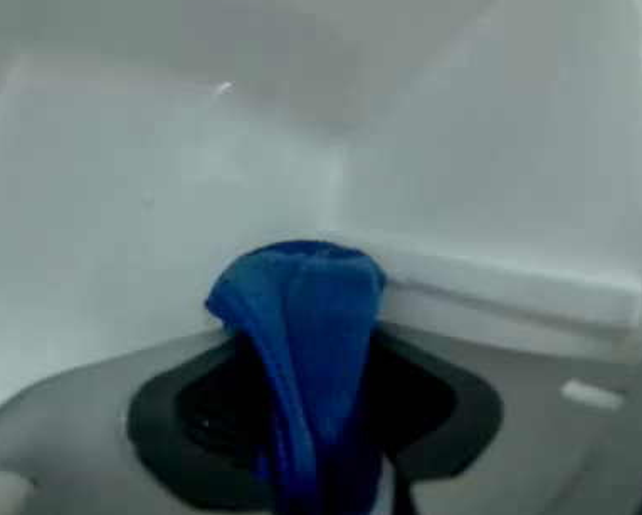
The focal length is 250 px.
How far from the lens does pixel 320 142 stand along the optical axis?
0.15 meters

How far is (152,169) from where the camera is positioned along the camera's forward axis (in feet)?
0.36

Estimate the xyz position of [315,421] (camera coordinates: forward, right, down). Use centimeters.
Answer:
(9.4, -0.1, 6.3)

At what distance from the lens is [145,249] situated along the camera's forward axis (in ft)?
0.38

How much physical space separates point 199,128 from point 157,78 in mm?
40

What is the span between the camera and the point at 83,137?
0.09 metres

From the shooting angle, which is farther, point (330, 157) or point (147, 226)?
point (330, 157)

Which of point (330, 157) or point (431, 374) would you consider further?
point (330, 157)

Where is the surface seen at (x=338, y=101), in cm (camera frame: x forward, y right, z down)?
(14.2, 1.3, -9.9)

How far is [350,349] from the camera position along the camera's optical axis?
0.330ft

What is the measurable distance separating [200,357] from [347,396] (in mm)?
56

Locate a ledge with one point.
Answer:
[508,286]

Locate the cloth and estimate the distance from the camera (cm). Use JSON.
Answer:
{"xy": [306, 345], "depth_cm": 9.8}

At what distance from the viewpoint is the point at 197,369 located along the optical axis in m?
0.07

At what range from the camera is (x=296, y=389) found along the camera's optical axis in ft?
0.31

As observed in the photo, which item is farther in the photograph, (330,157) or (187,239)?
(330,157)

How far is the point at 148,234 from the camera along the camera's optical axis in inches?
4.58

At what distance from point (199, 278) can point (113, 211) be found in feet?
0.19

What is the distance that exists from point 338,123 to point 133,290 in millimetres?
159
